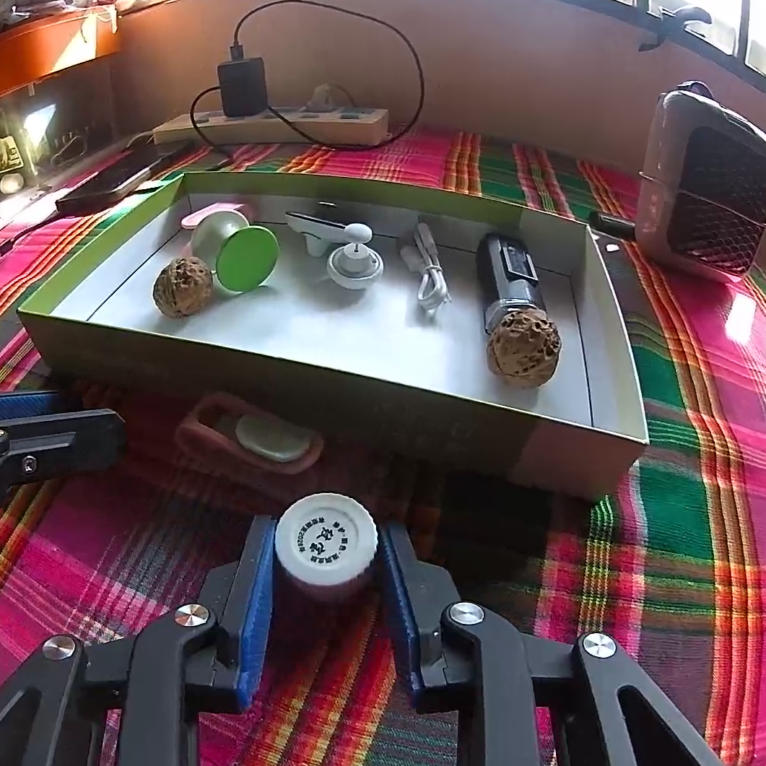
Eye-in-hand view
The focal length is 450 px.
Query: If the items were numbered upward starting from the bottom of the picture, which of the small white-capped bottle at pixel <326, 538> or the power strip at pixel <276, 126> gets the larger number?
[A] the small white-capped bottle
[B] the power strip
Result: [B]
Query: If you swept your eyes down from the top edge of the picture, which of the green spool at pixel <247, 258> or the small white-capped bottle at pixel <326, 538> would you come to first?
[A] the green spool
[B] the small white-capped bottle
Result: [A]
